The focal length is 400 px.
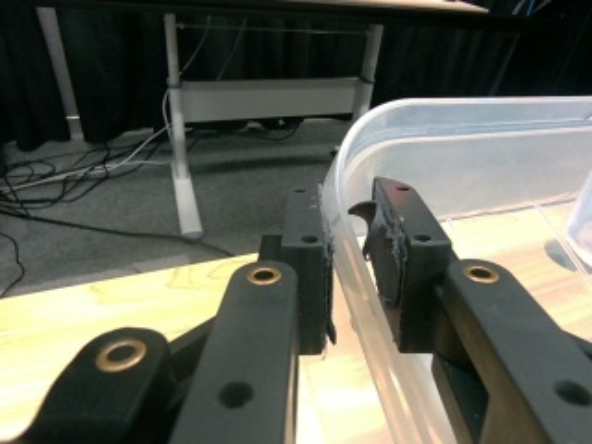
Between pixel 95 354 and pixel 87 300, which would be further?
pixel 87 300

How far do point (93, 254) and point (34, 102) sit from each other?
0.809m

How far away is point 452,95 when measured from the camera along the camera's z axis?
2.376 m

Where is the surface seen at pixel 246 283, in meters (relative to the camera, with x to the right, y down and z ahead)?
(-0.009, 0.011, 0.074)

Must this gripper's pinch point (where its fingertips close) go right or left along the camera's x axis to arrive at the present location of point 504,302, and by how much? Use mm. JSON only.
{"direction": "right", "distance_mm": 19}

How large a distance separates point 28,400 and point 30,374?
16mm

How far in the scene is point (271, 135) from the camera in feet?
6.853

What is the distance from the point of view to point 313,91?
1629 millimetres

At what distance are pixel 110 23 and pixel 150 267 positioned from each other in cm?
98.6

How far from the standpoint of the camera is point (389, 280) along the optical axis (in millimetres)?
91

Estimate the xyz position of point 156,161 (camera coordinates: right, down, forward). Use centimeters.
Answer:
(-59.3, -25.7, 174.8)

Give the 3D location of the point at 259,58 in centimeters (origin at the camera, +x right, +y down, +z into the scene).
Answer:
(-15.6, -72.0, 177.2)

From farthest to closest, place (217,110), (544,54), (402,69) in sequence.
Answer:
1. (402,69)
2. (217,110)
3. (544,54)

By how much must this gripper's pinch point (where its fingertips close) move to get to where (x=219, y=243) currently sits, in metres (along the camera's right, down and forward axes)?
(-0.271, 0.064, 1.250)

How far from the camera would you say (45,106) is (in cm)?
166.4

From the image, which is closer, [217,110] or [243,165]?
[217,110]

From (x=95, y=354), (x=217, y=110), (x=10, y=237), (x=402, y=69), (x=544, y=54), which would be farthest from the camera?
(x=402, y=69)

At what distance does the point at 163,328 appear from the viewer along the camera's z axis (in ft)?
0.869

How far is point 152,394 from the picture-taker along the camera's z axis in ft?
0.183

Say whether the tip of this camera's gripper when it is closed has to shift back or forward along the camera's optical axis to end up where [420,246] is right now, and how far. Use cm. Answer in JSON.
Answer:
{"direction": "back", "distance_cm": 3.4}

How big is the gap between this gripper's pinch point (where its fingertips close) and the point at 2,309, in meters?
0.261

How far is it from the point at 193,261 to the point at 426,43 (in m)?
1.709

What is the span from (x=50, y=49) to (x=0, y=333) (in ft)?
5.486

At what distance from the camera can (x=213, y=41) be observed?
1.649 meters

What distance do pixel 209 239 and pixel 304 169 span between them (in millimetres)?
647

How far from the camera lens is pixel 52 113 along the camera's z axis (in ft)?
5.554

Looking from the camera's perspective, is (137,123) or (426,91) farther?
(426,91)
